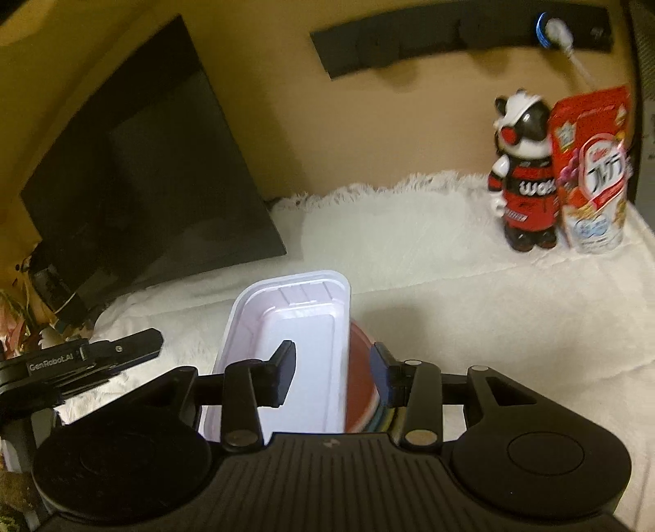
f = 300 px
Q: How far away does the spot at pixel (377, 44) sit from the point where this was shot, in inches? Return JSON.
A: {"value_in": 12.7}
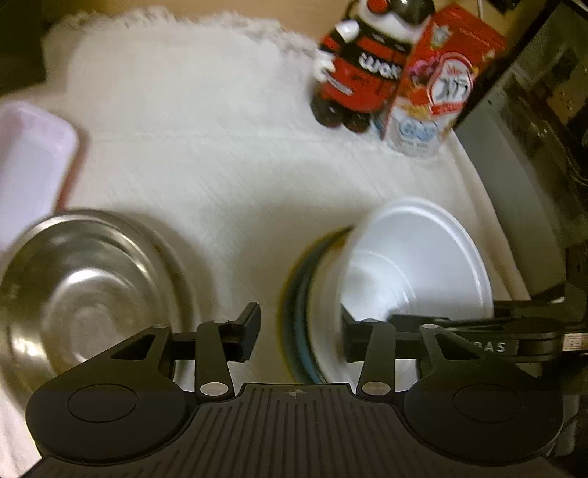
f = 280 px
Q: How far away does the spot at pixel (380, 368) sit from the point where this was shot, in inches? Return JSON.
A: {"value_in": 2.7}
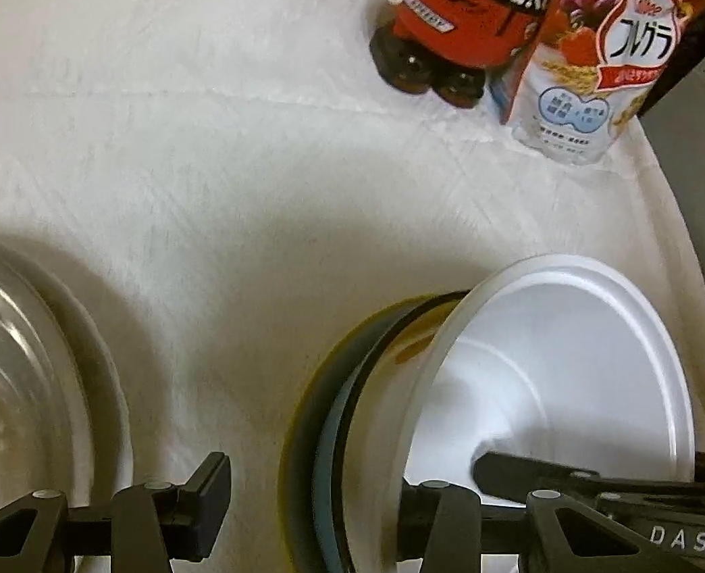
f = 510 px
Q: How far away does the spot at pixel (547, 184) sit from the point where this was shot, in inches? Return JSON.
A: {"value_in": 14.4}
